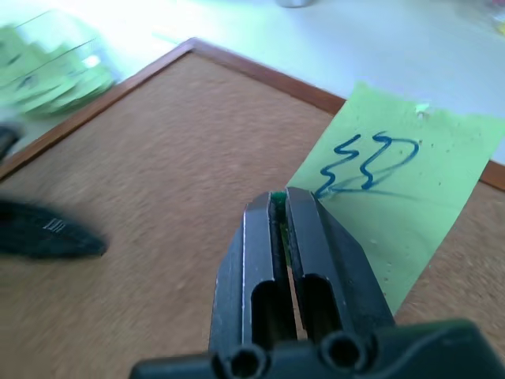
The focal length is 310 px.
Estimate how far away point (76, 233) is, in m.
0.20
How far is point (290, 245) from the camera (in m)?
0.07
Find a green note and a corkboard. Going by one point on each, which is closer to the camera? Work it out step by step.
Green note: pixel (393, 169), depth ≈ 11.3 cm
Corkboard: pixel (162, 171), depth ≈ 22.8 cm
Comparison: 11.3 < 22.8
Closer: green note
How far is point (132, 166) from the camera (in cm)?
23.4
